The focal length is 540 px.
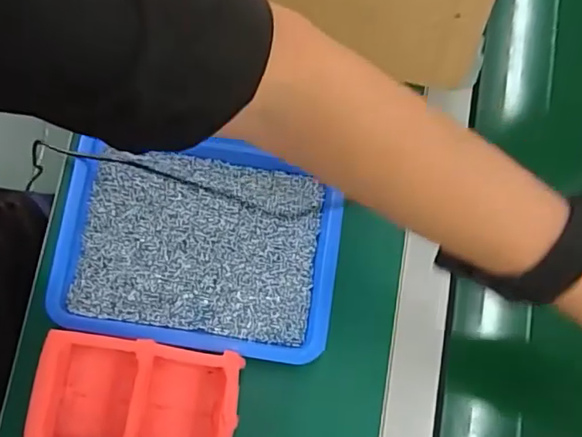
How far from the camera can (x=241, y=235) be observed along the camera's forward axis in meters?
0.448

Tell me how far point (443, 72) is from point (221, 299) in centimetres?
22.7

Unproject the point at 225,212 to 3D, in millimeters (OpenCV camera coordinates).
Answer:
(-56, -2, 451)

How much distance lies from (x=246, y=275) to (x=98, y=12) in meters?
0.254

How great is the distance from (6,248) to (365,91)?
1.227 ft

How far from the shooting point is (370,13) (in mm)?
399

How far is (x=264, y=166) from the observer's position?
0.463m

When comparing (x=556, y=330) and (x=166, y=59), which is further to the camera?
(x=556, y=330)

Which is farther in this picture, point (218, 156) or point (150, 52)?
point (218, 156)

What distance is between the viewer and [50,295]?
0.398 m

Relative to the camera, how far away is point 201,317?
1.384 ft

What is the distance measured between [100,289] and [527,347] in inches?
17.03

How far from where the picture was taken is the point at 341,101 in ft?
0.889

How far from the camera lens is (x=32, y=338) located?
1.258ft

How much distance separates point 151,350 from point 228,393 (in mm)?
64

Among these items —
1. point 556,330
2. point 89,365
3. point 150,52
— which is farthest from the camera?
point 556,330

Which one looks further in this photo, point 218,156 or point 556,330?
point 556,330

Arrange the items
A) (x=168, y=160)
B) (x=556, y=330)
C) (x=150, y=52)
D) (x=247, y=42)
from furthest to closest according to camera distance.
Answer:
(x=556, y=330) > (x=168, y=160) > (x=247, y=42) > (x=150, y=52)

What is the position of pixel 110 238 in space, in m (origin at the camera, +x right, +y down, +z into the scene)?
(-0.146, 0.017, 0.428)

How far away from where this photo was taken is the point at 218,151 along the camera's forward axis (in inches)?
17.96

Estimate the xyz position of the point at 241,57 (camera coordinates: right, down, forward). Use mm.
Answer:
(-23, -68, 254)

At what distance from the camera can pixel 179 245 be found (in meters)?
0.436

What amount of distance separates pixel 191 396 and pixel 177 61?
0.840 ft
